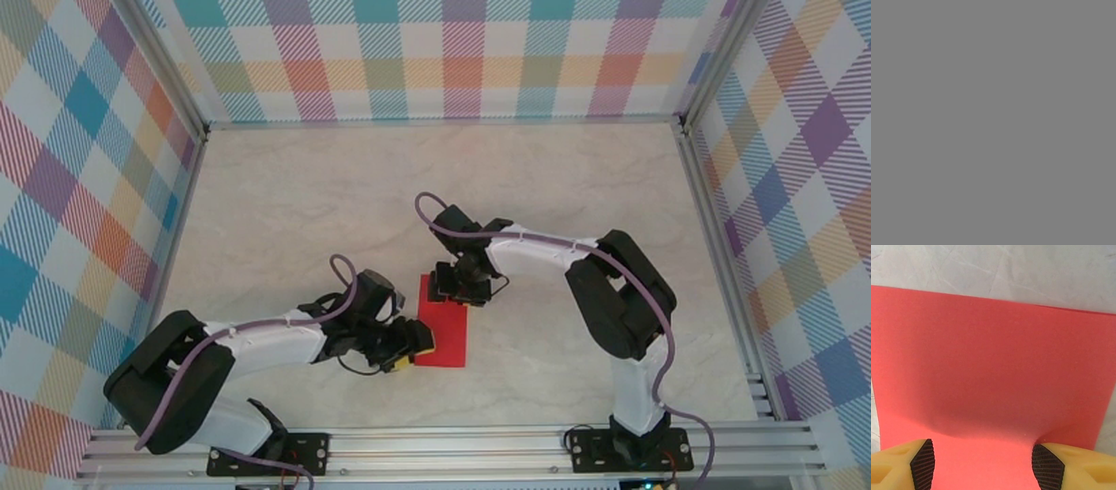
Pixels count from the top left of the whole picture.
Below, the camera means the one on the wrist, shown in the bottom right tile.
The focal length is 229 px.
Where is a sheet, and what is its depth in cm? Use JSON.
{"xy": [995, 364], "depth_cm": 8.0}
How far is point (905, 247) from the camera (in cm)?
7.4
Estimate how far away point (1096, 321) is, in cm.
6.5
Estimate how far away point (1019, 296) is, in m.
0.07
